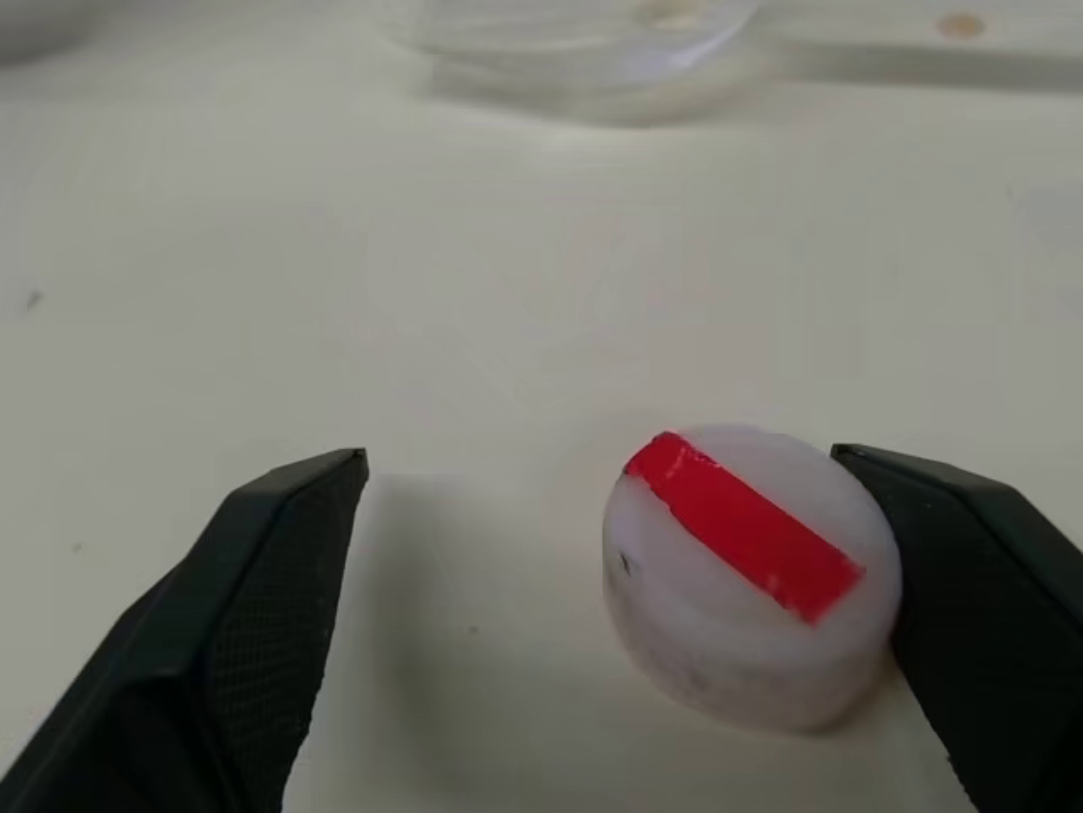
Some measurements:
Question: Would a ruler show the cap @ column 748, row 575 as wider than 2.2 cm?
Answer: Yes

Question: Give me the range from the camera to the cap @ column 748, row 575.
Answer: 78 mm

